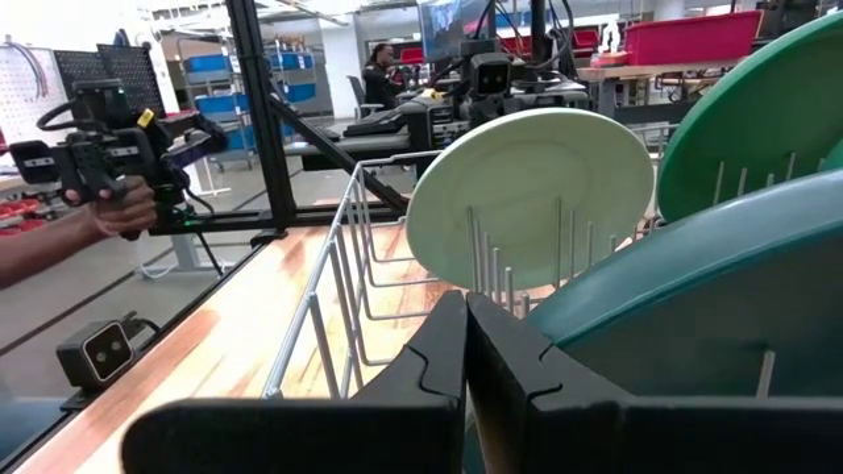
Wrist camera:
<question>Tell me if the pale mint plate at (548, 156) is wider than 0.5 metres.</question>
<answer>no</answer>
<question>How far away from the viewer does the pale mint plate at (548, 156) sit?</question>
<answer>0.343 metres</answer>
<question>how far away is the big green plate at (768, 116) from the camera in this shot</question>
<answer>0.416 metres</answer>
